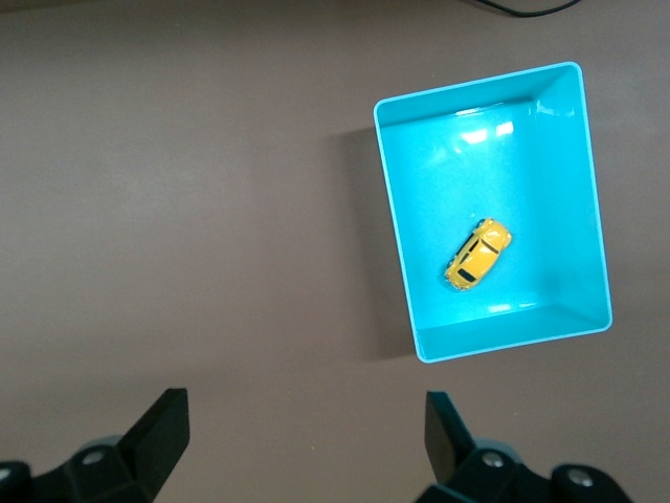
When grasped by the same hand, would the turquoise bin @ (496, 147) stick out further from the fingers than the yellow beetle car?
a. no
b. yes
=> b
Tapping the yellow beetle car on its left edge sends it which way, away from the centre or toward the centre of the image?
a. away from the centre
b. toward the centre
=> a
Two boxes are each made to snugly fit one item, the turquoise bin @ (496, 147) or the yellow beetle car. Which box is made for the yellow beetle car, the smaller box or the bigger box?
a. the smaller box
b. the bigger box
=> a
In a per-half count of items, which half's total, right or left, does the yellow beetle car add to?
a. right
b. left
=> a
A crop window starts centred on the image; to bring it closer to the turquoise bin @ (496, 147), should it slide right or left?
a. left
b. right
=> b
